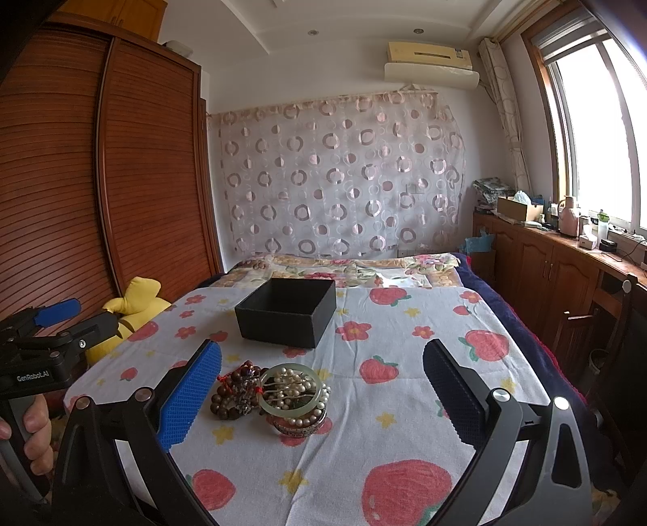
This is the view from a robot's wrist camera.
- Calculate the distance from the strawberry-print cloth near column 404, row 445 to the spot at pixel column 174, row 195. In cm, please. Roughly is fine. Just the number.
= 135
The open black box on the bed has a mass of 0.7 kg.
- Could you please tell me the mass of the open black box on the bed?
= The open black box has a mass of 0.7 kg.
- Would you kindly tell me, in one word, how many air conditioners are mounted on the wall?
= One
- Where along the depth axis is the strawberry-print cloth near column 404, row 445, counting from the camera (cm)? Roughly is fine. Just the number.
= 18
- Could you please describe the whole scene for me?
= This is a bedroom with a bed covered by a white cloth printed with strawberries, on which an open black box and a small pile of beaded jewellery and bangles are lying. A large wooden wardrobe stands on the left, and wooden cabinets run beneath a bright window on the right. Black gripper jaws with blue pads reach in from the near edge, and a patterned curtain hangs on the far wall below an air conditioner.
